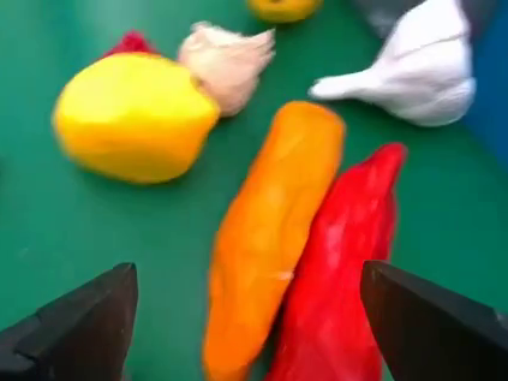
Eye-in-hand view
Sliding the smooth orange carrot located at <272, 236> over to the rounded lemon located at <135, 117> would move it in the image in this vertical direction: up.
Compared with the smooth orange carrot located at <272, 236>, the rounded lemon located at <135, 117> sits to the left in the photo.
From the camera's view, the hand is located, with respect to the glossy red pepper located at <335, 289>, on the left.
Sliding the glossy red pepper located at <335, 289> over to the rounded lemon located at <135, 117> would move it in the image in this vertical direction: up.
